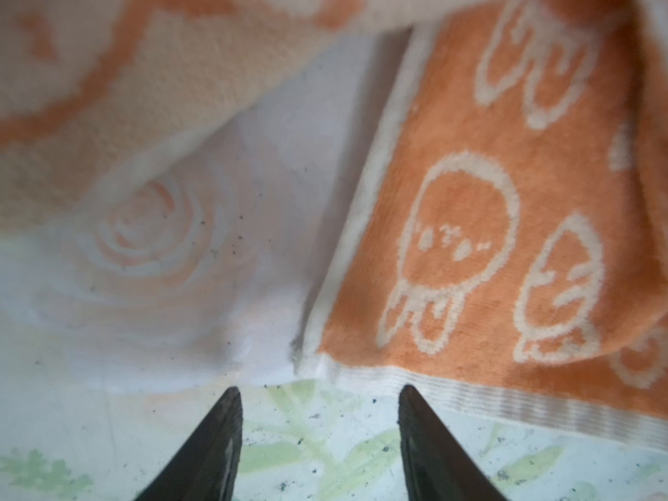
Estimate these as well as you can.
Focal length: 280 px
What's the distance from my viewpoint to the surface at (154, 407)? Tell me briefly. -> The scene depth at the surface at (154, 407) is 4.2 inches.
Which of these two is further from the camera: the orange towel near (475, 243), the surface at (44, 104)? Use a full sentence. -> Looking at the orange towel near (475, 243) and the surface at (44, 104), the one further back is the orange towel near (475, 243).
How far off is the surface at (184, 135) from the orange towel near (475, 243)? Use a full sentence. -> A string stretched from the orange towel near (475, 243) to the surface at (184, 135) would measure 3.7 inches.
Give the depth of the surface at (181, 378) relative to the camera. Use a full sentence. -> The z-distance from the camera to the surface at (181, 378) is 4.1 inches.
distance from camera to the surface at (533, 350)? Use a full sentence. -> The surface at (533, 350) appears at a camera distance of 4.8 inches.
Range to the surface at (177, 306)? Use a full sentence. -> The distance from the camera to the surface at (177, 306) is 3.6 inches.
